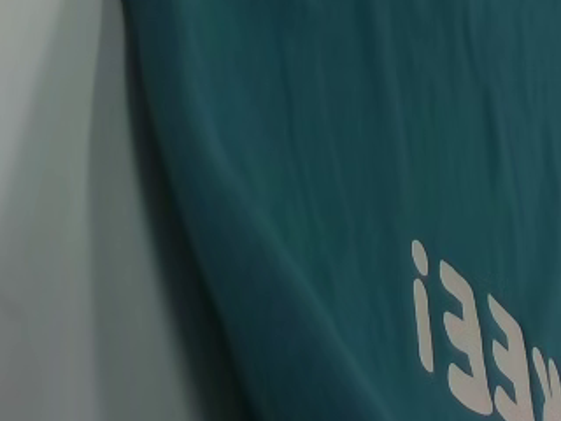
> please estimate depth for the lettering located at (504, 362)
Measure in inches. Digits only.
16.4
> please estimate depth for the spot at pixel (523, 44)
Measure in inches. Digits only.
23.1
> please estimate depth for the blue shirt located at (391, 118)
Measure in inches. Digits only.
15.6
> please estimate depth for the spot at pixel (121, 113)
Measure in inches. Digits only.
10.3
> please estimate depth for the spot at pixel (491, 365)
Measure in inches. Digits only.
15.9
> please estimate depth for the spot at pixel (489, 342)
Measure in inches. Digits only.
16.2
